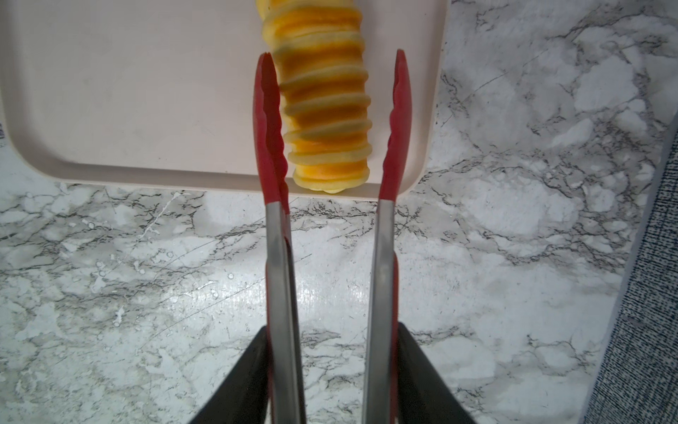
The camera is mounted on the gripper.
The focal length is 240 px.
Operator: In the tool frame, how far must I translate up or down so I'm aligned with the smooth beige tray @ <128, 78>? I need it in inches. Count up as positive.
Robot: 3.5
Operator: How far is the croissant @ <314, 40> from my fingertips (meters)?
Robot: 0.143
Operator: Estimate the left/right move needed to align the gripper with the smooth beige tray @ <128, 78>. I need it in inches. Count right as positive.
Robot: -5.9
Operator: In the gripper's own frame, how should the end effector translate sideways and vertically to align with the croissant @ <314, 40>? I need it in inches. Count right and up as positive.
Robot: -0.4, 4.2
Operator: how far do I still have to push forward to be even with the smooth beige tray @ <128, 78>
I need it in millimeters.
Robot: 131
